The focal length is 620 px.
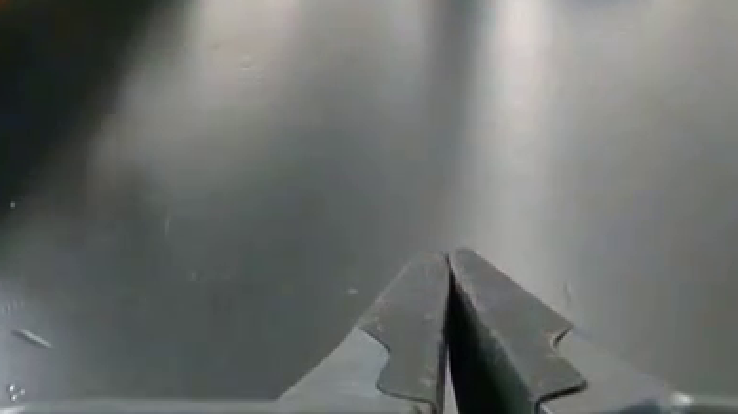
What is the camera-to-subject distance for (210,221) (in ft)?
0.628

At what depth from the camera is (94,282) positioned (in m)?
0.182

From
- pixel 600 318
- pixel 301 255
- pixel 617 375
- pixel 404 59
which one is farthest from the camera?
pixel 404 59

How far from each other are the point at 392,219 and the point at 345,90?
0.061m

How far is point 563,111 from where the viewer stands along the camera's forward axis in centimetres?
20.7

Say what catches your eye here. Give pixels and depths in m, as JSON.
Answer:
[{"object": "table", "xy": [438, 168], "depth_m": 0.196}]

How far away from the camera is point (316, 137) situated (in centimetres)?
20.9

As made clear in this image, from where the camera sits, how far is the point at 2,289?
0.183 m

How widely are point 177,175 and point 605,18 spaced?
0.564 feet

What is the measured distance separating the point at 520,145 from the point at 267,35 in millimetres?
114

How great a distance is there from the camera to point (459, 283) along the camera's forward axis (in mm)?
89

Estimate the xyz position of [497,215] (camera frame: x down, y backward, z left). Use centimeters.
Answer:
(0.2, -18.3, -3.8)

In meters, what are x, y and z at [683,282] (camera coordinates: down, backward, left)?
(0.020, -0.164, -0.085)

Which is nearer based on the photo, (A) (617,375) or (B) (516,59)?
(A) (617,375)

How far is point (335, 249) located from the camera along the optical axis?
7.11 inches

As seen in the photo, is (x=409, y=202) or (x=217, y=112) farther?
(x=217, y=112)

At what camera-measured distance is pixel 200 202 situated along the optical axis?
0.645 ft

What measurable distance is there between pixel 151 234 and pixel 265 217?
35 millimetres
